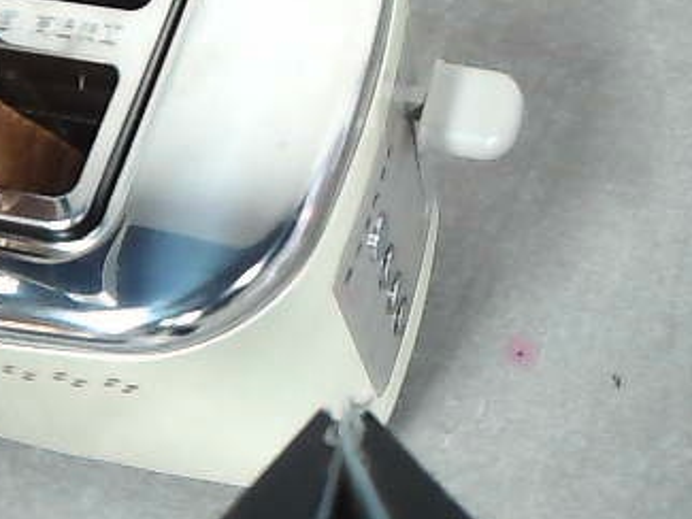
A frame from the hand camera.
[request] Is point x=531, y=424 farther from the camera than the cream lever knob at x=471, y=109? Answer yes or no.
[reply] Yes
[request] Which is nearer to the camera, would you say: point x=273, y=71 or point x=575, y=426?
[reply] Point x=273, y=71
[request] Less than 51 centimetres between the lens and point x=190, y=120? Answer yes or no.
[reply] Yes
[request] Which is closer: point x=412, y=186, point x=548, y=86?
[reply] Point x=412, y=186
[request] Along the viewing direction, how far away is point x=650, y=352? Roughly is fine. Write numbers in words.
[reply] Thirty-seven centimetres
